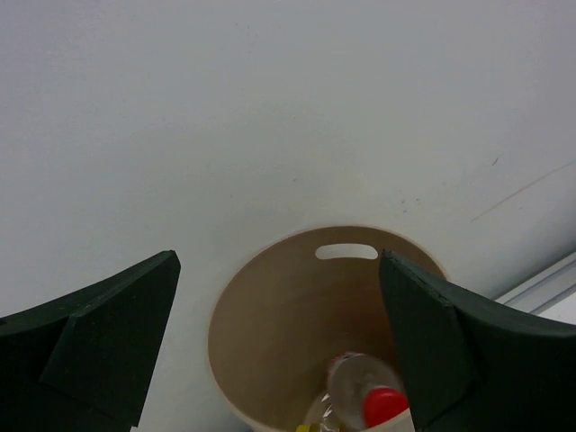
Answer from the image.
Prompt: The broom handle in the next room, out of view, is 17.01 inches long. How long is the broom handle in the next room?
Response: 17.01 inches

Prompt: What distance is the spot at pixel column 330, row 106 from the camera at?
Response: Its depth is about 0.304 metres.

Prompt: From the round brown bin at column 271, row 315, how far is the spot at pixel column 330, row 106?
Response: 0.203 metres or so.

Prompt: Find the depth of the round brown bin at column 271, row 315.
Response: I'd estimate 0.344 metres.

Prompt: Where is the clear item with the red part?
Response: It is in the round container.

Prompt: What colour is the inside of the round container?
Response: Brown

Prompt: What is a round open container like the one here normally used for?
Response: Holding or storing things

